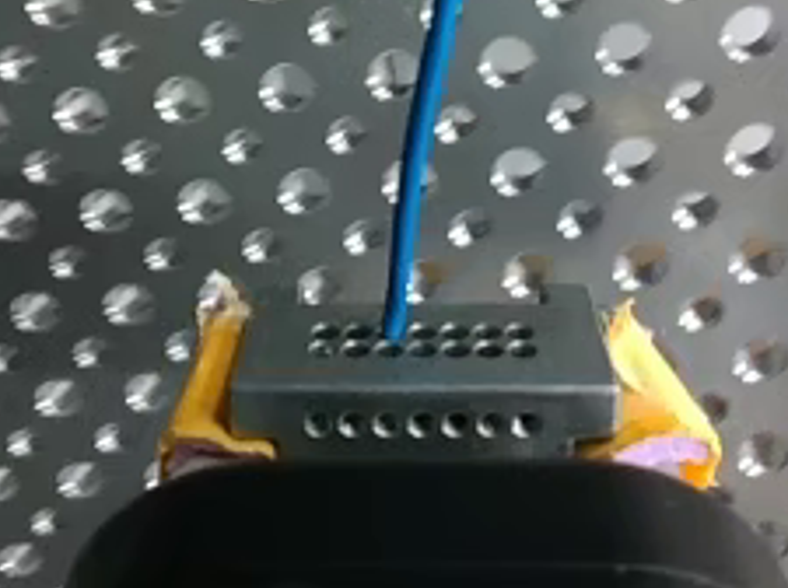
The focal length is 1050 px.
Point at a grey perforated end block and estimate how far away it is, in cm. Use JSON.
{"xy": [495, 383], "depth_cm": 10.7}
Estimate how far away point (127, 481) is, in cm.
22.6
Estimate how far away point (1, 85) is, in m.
0.198
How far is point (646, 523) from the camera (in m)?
0.075
